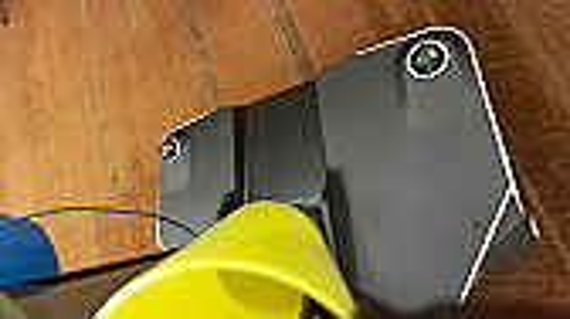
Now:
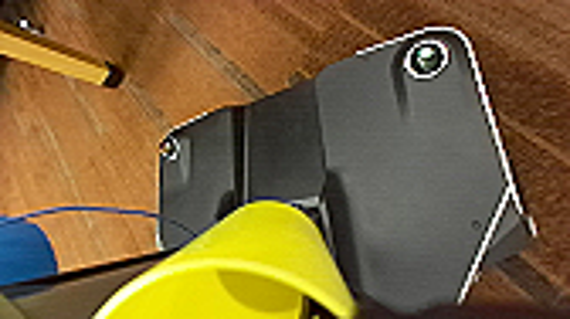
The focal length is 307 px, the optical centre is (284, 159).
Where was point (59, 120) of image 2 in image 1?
out of view
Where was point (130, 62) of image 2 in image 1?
out of view
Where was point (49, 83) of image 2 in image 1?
out of view
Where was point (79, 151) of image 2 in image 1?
[107, 38]
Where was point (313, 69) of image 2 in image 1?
hidden
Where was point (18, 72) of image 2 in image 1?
out of view
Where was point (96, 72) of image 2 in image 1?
out of view
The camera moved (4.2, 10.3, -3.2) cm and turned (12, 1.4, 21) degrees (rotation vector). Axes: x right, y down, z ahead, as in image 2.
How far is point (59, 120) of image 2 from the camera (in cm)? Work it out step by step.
In image 1: out of view, so can't triangulate
Depth by eye: about 149.0 cm
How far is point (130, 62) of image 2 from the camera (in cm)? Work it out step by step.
In image 1: out of view, so can't triangulate
Depth by eye: about 123.5 cm
